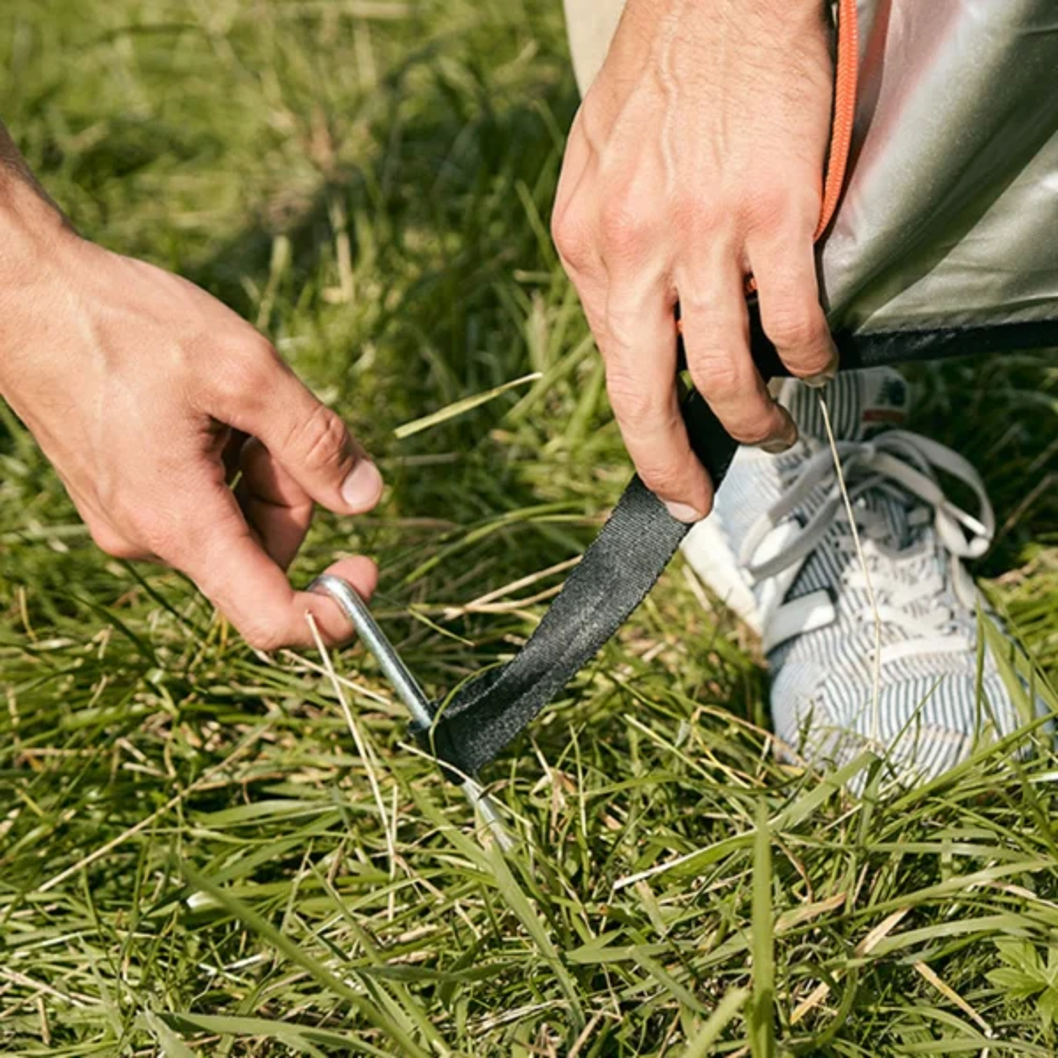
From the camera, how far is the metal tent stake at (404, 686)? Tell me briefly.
Approximately 0.758 m.

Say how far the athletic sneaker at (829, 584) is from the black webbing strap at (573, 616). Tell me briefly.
About 0.166 m apart.

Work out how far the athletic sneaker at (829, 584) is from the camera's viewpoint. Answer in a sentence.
The athletic sneaker at (829, 584) sits about 0.876 m away.

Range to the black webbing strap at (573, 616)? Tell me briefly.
Roughly 0.751 m from the viewpoint.

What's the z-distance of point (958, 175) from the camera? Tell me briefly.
About 0.692 m.

